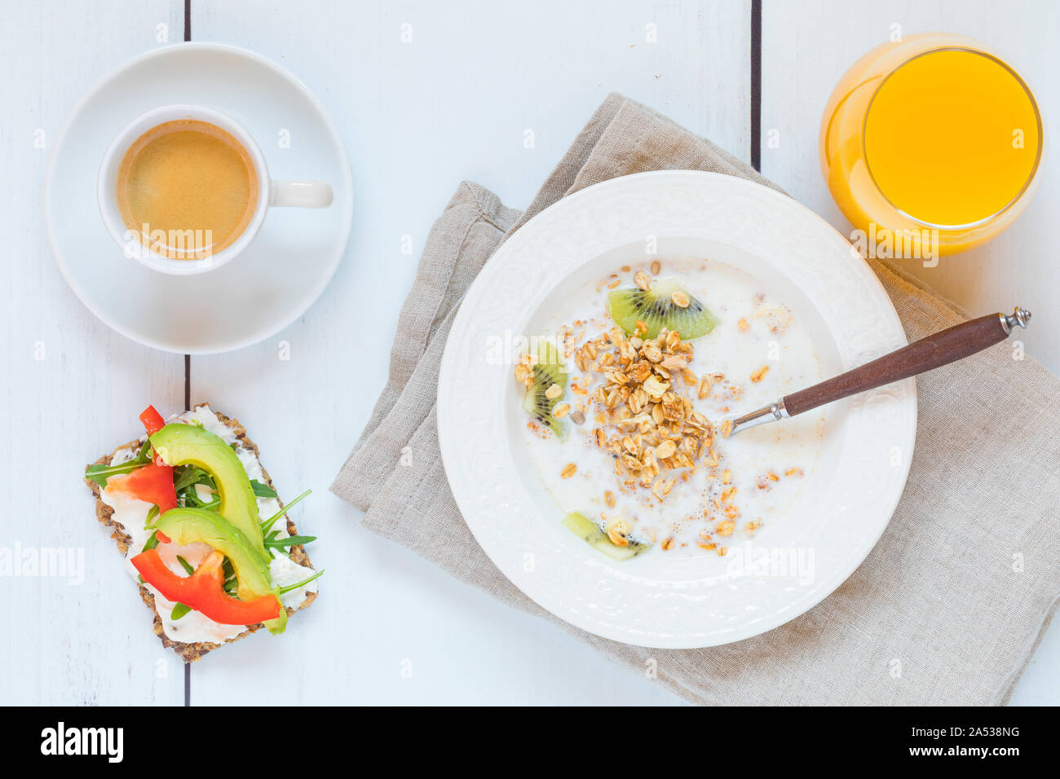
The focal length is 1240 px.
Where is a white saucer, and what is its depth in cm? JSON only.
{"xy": [271, 251], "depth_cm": 58.4}
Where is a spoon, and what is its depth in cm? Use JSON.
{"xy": [890, 367], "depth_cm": 53.4}
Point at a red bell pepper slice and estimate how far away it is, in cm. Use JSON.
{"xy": [205, 591], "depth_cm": 57.4}
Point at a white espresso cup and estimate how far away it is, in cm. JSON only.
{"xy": [251, 228], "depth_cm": 55.1}
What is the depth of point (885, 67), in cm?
52.4
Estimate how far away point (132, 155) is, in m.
0.562
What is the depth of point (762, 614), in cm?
55.4
